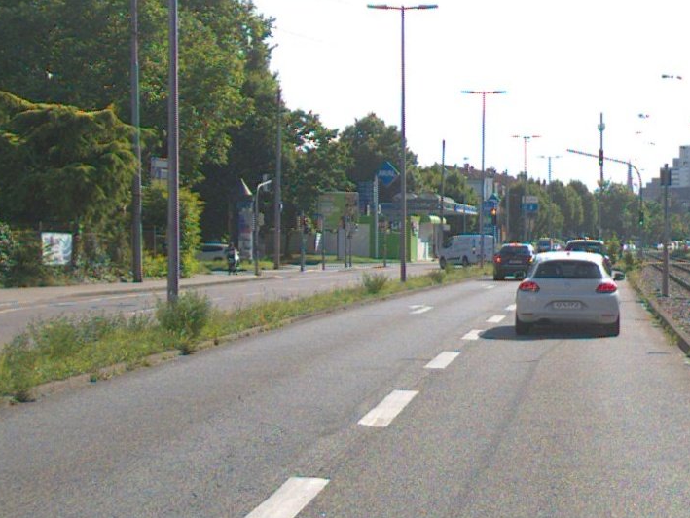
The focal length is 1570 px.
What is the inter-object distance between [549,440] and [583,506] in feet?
10.2

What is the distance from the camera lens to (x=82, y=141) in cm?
5810

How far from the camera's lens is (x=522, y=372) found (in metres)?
18.7

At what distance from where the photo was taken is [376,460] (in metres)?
11.2

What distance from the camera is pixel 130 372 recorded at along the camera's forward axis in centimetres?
1883

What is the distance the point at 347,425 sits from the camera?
42.7ft

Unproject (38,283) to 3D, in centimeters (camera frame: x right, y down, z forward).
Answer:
(-988, 77, 5362)

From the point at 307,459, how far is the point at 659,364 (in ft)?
30.9

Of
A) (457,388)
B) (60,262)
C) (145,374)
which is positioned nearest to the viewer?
(457,388)

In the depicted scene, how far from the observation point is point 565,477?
1043cm

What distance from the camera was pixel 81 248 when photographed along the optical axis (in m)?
56.4

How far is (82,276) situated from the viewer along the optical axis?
56.8 meters

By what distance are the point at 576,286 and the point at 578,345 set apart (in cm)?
205

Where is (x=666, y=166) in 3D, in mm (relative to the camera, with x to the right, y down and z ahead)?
(9032, -2513, 43772)

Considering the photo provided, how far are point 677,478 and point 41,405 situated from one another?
6.79m

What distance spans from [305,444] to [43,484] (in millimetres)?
2361

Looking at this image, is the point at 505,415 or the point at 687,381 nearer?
the point at 505,415

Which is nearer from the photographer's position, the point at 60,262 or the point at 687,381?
the point at 687,381

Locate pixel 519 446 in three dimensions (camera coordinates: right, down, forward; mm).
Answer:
(1310, 1353, 11861)

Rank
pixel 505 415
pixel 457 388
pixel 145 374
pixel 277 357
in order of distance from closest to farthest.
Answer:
pixel 505 415, pixel 457 388, pixel 145 374, pixel 277 357

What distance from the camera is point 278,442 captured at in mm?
12319

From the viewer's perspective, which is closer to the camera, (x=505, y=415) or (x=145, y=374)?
(x=505, y=415)

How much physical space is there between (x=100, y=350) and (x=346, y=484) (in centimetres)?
1020
